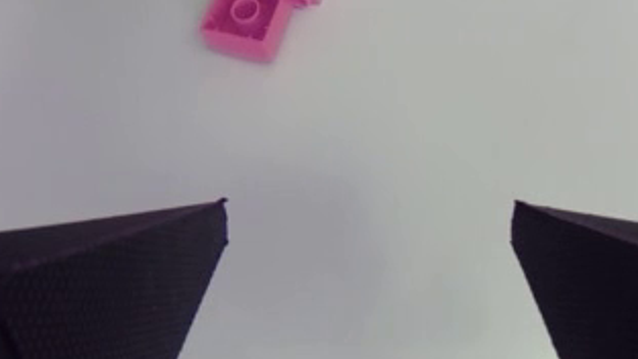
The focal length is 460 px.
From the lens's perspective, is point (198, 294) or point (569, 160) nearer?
point (198, 294)

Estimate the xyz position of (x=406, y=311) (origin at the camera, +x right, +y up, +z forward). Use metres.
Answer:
(0.034, -0.054, 0.180)

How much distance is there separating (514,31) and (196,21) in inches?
6.20

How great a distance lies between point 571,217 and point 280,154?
137mm

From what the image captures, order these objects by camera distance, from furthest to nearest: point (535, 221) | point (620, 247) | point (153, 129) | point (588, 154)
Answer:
point (153, 129), point (588, 154), point (535, 221), point (620, 247)

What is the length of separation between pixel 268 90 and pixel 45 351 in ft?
0.551

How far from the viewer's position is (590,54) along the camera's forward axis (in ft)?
0.634

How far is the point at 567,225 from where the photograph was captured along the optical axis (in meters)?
0.077

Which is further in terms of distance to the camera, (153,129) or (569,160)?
(153,129)

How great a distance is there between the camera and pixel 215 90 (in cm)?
20.8

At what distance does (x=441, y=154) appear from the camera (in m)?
0.191

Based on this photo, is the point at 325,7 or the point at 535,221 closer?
the point at 535,221

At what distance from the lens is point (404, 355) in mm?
176

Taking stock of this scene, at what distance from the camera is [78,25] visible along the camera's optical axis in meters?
0.225

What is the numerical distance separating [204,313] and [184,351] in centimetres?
2.1

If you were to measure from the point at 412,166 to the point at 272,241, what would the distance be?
0.218 ft

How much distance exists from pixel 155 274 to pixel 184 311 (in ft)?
0.053

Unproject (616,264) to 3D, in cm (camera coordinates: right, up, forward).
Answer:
(4.5, -1.5, 6.1)

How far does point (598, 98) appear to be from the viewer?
188mm

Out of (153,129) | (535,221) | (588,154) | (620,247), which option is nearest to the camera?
(620,247)

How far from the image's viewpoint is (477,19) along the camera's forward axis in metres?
0.203

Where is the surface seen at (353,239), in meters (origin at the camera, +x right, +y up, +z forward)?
(0.014, -0.025, 0.188)

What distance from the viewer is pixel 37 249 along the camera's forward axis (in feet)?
0.178
